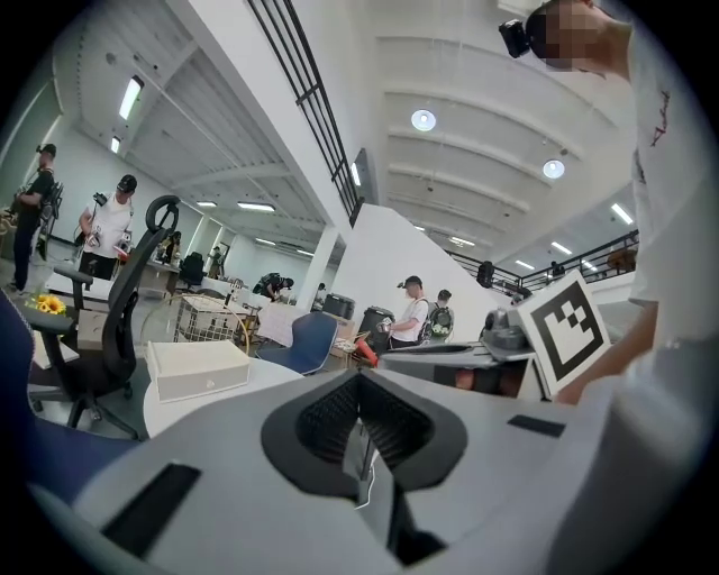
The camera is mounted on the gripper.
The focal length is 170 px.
For this image, determine the depth of the surface at (314, 385). Answer in a sentence.
It's 0.08 m away.

Is the distance from the camera to the surface at (282, 311) greater than the distance to the surface at (347, 211)?
no

Tell me the distance between the surface at (360, 258) and the surface at (282, 311). Tell me briefly.
Somewhere around 2.51 m.

Give me the depth of the surface at (247, 384). Tell me briefly.
Around 0.39 m.

How far from the surface at (247, 384) is the surface at (509, 282)? Tell me briefly.
About 7.73 m, straight-line.

